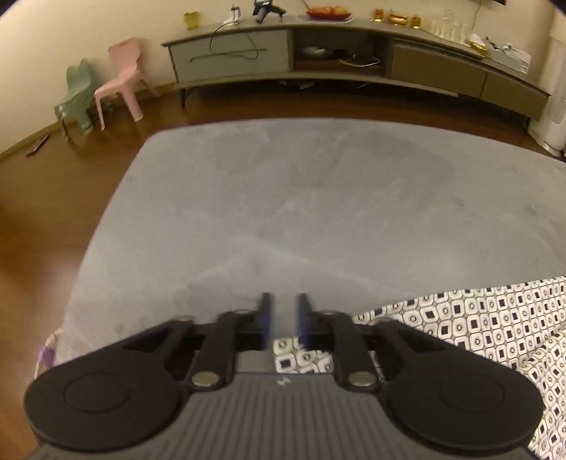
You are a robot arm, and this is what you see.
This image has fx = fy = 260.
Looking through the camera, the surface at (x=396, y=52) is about nine hundred twenty-four millimetres away.
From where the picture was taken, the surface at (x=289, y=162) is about two hundred fifty-nine millimetres away.
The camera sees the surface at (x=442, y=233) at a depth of two hundred three millimetres.
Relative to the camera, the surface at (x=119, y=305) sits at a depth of one hundred seventy-seven millimetres.
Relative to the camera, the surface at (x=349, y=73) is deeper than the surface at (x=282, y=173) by eight hundred one millimetres.
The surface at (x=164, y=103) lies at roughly one thousand three hundred sixty millimetres from the camera.
